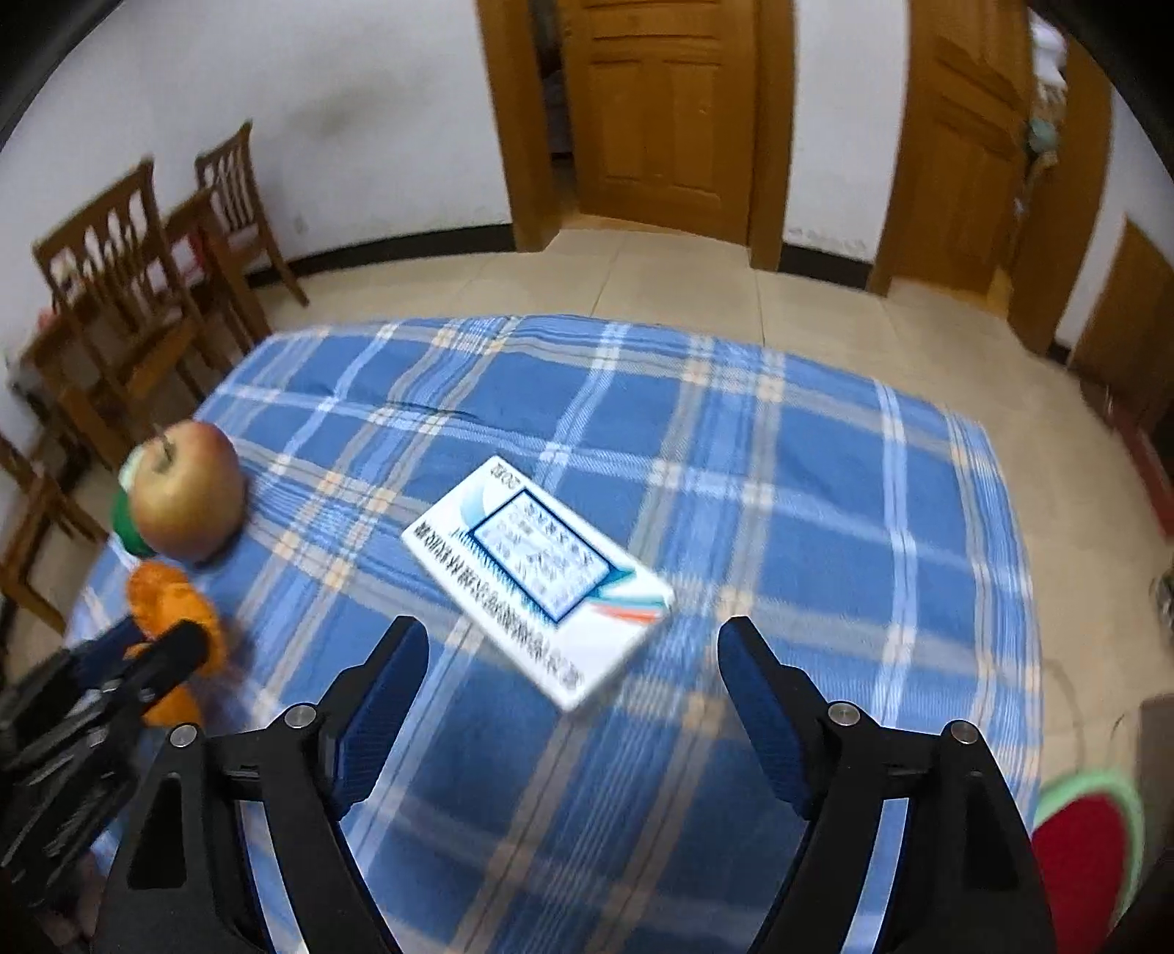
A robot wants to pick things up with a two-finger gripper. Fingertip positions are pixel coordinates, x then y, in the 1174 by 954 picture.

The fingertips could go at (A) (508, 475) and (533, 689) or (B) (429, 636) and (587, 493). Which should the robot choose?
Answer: B

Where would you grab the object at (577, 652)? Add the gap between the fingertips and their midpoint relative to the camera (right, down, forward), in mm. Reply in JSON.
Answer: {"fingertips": [[456, 652], [603, 517]], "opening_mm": 70, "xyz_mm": [-15, 28, 152]}

